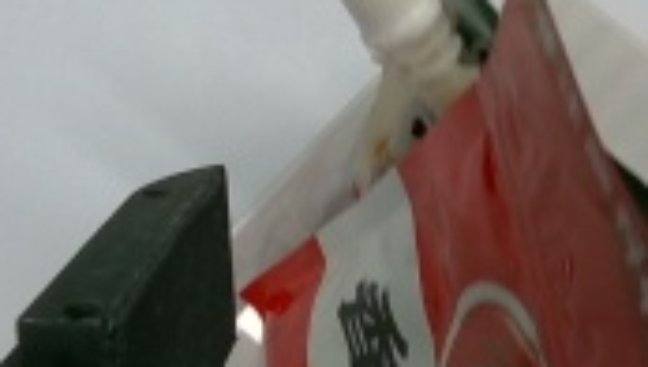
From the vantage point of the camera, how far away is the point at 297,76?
0.338m

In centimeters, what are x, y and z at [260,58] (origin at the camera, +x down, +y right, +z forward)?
(-5.2, -2.5, 33.9)

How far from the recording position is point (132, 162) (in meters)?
0.317

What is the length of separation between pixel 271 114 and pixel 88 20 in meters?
0.082

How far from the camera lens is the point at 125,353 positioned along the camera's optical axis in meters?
0.071

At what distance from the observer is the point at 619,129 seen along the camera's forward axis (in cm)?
27.8

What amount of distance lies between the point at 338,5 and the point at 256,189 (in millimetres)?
92

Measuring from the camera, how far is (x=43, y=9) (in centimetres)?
33.4

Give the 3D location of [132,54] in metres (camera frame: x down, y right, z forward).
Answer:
(-0.052, -0.074, 0.332)

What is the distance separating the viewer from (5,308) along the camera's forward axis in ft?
0.962

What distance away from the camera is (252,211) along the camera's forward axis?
31.1 cm

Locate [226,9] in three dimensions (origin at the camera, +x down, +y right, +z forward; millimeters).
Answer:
(-73, -39, 345)

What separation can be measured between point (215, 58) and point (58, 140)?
68 millimetres

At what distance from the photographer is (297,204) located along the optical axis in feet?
1.025

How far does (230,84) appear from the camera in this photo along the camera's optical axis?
333 mm
